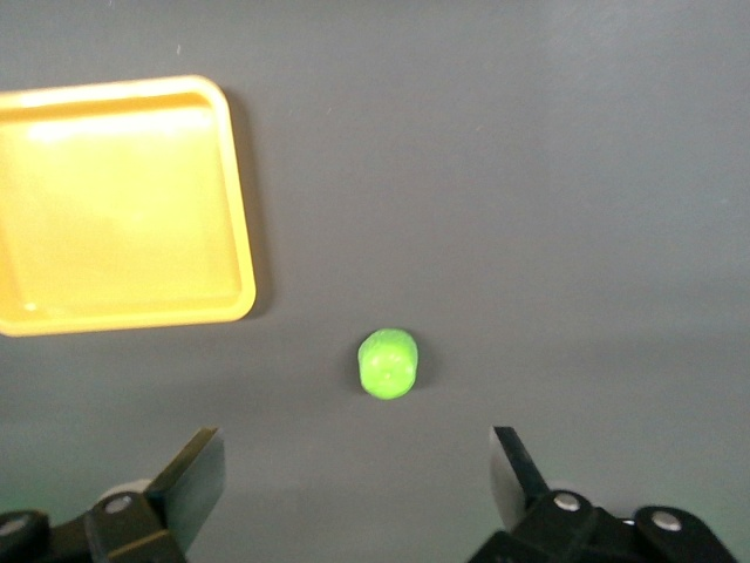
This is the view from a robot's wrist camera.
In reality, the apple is 67 mm wide.
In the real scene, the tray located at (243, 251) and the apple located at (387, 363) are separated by 203 mm, point to point.
